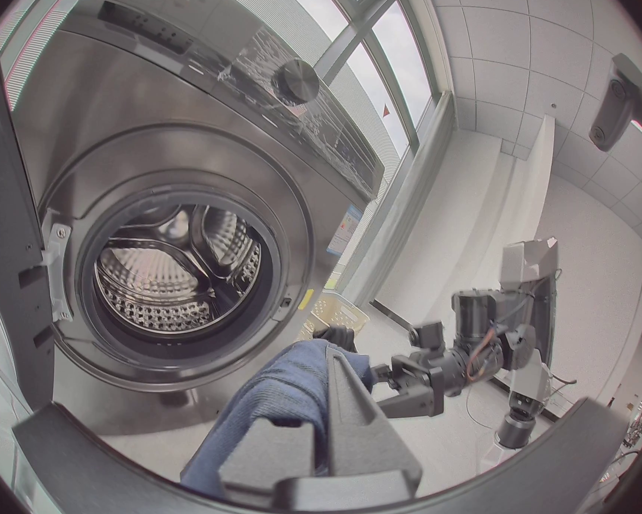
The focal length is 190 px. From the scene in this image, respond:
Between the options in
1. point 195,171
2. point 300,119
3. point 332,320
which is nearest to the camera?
point 195,171

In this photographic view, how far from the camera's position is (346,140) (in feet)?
0.973

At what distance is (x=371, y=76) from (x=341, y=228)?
1502 millimetres

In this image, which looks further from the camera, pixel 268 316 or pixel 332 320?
pixel 332 320

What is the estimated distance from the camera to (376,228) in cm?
193.7

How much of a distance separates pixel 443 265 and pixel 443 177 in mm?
1152

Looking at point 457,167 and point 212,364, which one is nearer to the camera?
point 212,364

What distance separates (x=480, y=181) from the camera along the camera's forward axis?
6.334 ft

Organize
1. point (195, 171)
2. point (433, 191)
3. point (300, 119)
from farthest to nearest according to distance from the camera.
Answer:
1. point (433, 191)
2. point (300, 119)
3. point (195, 171)

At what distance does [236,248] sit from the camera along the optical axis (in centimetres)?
59.6

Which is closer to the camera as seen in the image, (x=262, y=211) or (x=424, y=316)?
(x=262, y=211)

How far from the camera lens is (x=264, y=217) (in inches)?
10.94

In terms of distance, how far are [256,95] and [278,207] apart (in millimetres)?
157

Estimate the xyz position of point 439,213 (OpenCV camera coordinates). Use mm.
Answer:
(1493, -537, 2178)

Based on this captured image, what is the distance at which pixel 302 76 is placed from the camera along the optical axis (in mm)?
184

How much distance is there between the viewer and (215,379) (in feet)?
1.144

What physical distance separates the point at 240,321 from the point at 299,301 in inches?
5.40

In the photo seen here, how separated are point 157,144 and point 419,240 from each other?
2561 millimetres

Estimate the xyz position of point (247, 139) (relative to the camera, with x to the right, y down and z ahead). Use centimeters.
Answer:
(-8.9, -14.1, 20.1)

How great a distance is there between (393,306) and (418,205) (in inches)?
50.68

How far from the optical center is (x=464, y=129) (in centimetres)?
201.6

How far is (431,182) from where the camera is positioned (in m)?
2.138

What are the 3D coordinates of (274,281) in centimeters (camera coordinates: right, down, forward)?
(-8.5, 4.5, 35.1)
